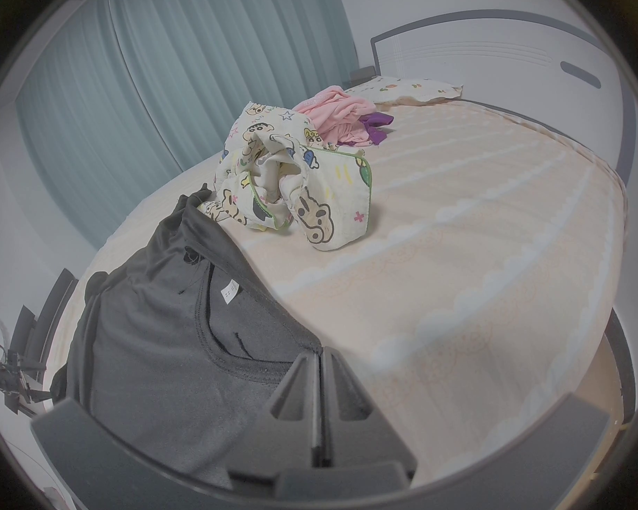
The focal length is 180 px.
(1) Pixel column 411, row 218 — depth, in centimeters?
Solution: Roughly 15.6 cm.
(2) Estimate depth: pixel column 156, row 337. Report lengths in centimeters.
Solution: Roughly 13.1 cm.
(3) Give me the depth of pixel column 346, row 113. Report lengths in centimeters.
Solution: Roughly 29.0 cm.
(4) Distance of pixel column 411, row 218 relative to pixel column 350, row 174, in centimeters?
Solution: Roughly 7.1 cm.
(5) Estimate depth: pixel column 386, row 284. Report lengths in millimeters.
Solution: Roughly 120 mm.
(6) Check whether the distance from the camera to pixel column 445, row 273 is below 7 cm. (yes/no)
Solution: No.
